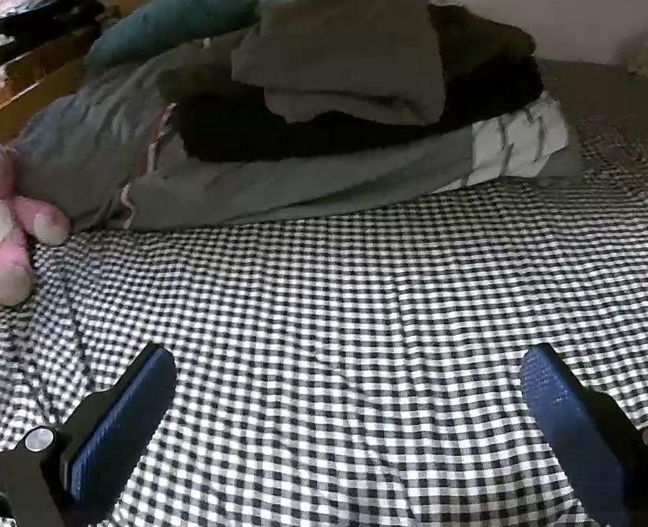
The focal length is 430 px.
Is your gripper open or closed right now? Your gripper is open, with its two fingers spread wide apart.
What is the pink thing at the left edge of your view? It looks like a pink stuffed toy, only partly in view.
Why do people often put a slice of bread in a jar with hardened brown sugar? The sugar takes up moisture from the bread and becomes soft again.
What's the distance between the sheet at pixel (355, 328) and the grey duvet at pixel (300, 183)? Estimated: 272 mm.
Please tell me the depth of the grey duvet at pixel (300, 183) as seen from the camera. 703 mm or so.
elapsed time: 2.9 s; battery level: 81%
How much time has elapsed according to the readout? The elapsed time is 2.9 s.
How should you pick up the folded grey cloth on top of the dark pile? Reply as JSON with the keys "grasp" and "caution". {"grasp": "pinch several layers of the fold together and lift slowly", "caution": "avoid dragging the dark cloth underneath along with it"}
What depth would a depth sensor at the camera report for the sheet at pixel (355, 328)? The depth is 570 mm.
